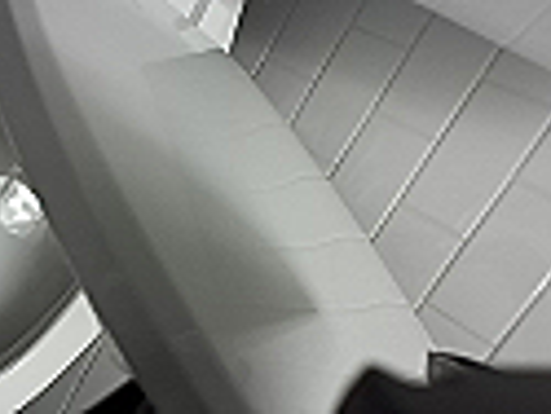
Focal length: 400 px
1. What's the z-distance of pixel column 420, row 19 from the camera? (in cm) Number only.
45.0
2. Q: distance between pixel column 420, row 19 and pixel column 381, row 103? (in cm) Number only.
9.6
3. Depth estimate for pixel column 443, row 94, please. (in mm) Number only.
440
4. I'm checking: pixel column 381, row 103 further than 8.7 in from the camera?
Yes
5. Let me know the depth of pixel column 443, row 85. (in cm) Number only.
44.0
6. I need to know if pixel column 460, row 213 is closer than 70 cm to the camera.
Yes
